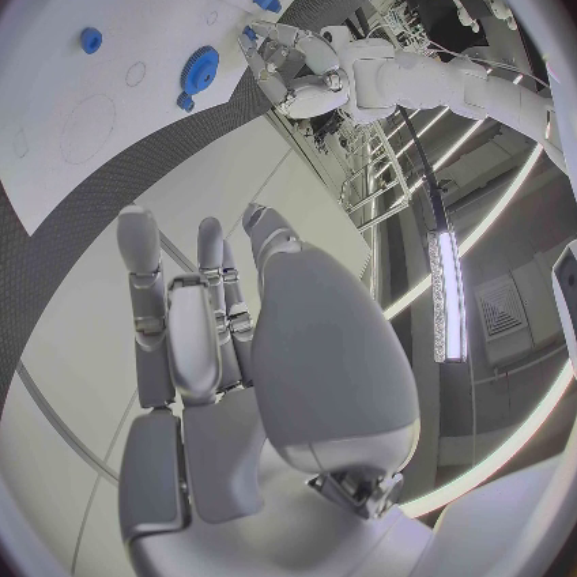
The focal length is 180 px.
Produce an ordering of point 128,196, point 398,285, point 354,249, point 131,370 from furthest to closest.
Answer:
point 398,285 → point 354,249 → point 131,370 → point 128,196

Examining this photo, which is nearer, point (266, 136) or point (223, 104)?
point (223, 104)

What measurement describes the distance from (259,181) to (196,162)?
40.4 centimetres

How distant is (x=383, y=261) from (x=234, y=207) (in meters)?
2.46

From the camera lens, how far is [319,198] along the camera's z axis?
127.3cm

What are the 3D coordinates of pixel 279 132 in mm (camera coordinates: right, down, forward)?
(-52, -880, 1104)

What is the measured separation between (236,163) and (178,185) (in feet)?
1.20

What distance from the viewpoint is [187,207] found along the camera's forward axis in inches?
35.30

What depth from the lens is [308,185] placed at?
1.23 metres

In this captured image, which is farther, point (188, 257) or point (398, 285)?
point (398, 285)

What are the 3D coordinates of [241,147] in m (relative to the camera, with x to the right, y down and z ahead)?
(-0.293, -0.718, 1.000)

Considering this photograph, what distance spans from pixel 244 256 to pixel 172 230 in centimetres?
44.1

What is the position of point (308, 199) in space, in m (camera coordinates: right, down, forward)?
(0.145, -0.506, 1.234)

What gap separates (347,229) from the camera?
1408 millimetres

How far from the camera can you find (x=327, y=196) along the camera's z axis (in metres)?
1.30

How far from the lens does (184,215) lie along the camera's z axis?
2.934 ft

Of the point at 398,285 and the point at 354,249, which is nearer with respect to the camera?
the point at 354,249

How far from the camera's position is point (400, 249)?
2461 mm

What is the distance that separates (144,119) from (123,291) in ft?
3.08

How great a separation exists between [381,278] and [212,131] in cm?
279.6

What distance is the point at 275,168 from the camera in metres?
1.11

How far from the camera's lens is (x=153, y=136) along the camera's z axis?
18.1 centimetres

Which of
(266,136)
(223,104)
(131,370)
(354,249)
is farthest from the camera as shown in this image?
(354,249)
